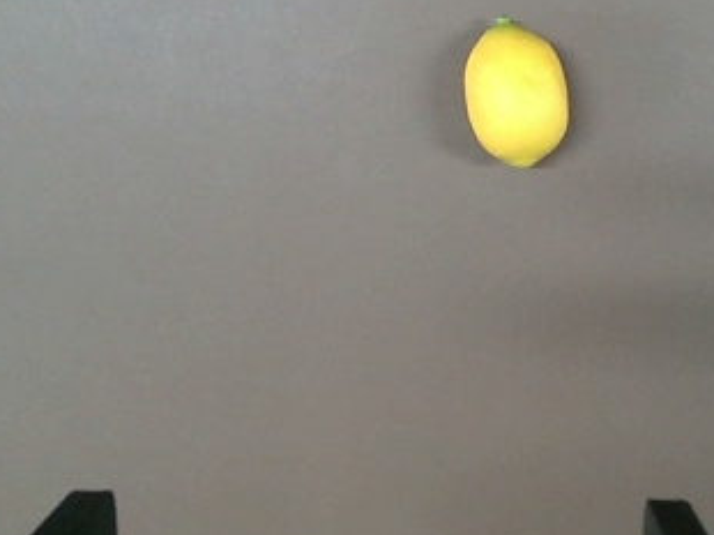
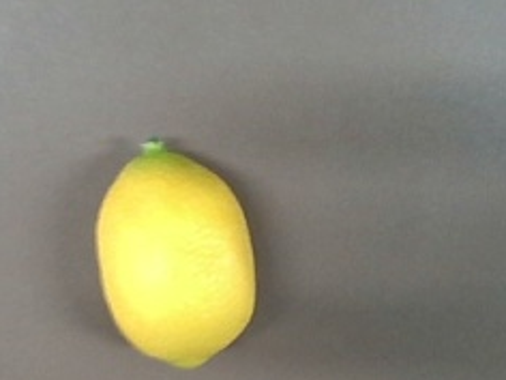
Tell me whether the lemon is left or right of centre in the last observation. left
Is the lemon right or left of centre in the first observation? right
